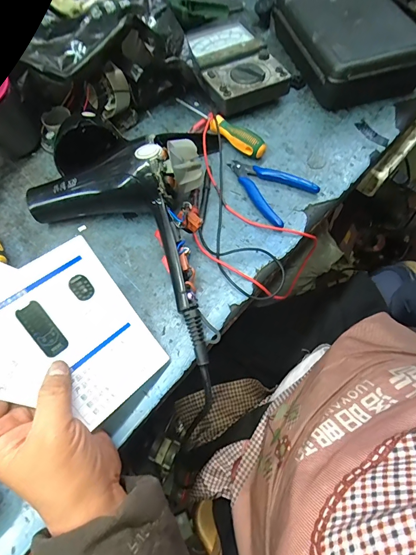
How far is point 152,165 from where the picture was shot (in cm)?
37.4

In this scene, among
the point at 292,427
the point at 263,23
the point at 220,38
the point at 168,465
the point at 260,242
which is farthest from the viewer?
the point at 168,465

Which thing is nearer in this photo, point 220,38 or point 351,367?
point 351,367

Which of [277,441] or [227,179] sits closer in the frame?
[277,441]

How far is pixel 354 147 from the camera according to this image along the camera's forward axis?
1.579 feet

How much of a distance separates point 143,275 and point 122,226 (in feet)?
0.257

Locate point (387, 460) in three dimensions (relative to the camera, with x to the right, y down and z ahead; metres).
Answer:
(0.111, 0.114, 0.217)

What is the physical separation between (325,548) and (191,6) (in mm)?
749

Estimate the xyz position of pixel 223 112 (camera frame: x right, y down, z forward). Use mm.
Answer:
(22, -233, 494)

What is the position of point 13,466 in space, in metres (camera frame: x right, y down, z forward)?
(-0.140, 0.136, 0.255)

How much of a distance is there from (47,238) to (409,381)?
424 mm

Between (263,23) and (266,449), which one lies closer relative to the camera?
(266,449)

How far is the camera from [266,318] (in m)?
0.562

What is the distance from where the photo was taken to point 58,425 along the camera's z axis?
262mm

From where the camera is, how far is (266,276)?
15.79 inches

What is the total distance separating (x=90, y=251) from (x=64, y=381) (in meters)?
0.120

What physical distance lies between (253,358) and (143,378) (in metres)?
0.250

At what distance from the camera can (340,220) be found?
123.3 cm

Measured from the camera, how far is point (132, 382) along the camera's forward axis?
1.102ft

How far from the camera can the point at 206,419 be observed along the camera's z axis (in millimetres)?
513

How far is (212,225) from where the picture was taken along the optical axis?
0.433 m

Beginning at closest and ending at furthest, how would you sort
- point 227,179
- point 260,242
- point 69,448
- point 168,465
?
point 69,448, point 260,242, point 227,179, point 168,465

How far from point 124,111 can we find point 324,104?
28.8 cm
